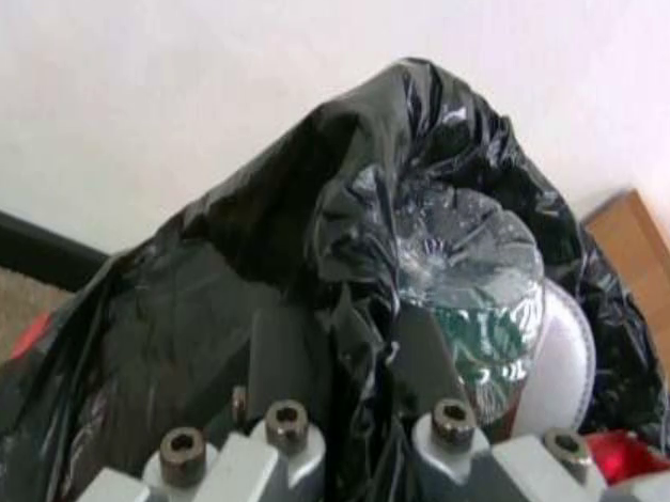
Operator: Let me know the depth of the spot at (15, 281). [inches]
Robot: 19.3 in.
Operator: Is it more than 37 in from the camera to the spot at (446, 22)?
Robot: Nope.
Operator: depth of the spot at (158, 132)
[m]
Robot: 0.441 m.
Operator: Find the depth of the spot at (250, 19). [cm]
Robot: 39.4 cm.
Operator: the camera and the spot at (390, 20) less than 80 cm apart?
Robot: Yep.
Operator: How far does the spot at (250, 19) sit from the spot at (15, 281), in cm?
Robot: 31.0 cm.
